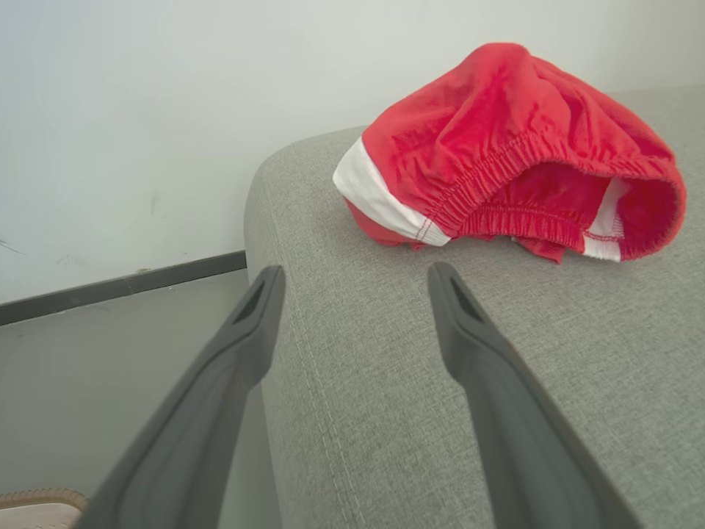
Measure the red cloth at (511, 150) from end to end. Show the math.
True span ~ 15.3 cm
Edge pixels: (362, 135), (675, 167)
Apparent span = sqrt((675 - 362)**2 + (167 - 135)**2) = 315 px
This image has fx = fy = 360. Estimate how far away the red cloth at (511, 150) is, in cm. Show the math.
Depth = focal length * true span / apparent span = 360 * 15.3 / 315 = 17.5 cm
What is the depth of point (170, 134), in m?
0.605
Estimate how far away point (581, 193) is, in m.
0.198
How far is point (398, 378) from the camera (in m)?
0.184
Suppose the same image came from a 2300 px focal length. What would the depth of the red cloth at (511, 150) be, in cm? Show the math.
Depth = focal length * true span / apparent span = 2300 * 15.3 / 315 = 111.7 cm
